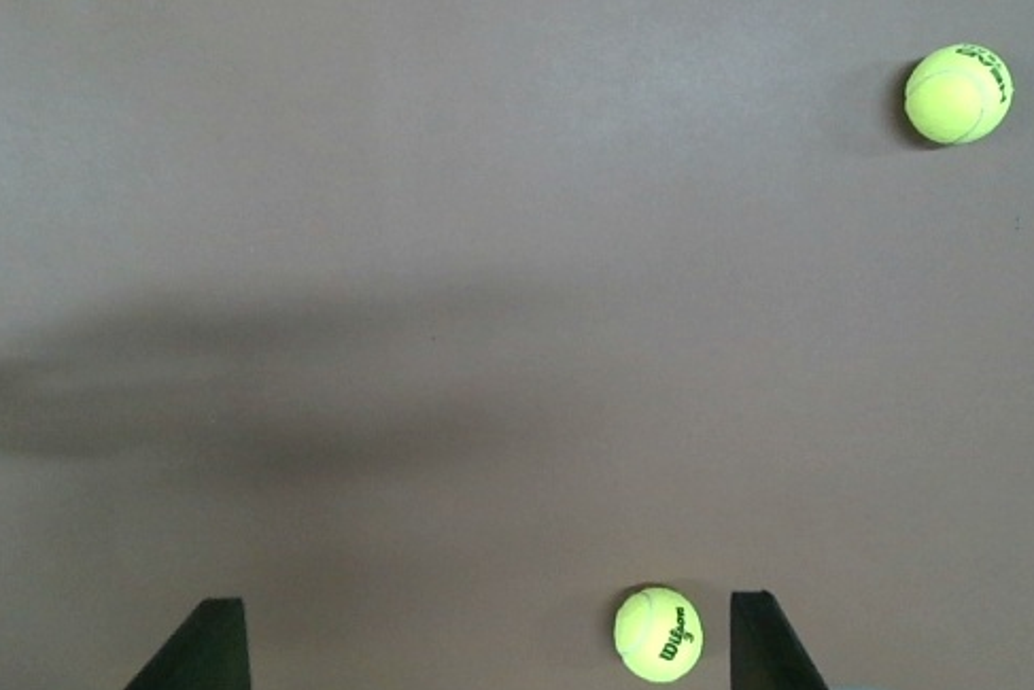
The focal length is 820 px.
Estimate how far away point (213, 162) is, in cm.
61.6
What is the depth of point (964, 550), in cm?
66.3
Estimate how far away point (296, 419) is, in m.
0.651
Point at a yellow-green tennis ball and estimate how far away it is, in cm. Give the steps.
Position in the image: (956, 100)
Endpoints: (958, 45), (958, 143)
Size in the image = 143 - 45 = 98 px
Physical size ≈ 6.5 cm
Depth = focal length * physical size / size in the image = 820 * 6.5 / 98 = 54.4 cm
